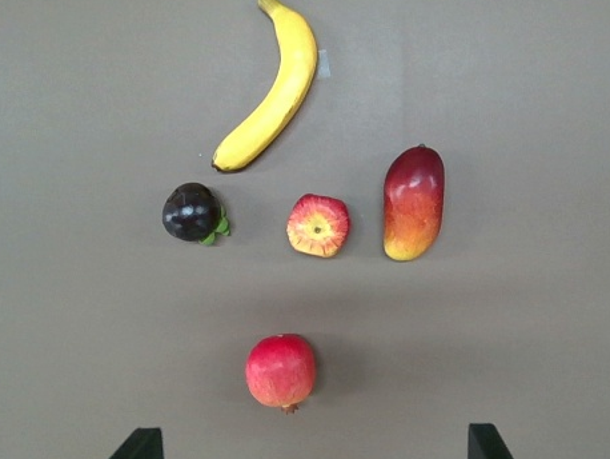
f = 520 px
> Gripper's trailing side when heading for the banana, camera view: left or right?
right
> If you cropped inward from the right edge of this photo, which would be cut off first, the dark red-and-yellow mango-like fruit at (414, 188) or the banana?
the dark red-and-yellow mango-like fruit
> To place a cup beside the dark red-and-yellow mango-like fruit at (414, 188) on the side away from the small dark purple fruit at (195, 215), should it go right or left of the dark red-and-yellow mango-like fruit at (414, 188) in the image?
right
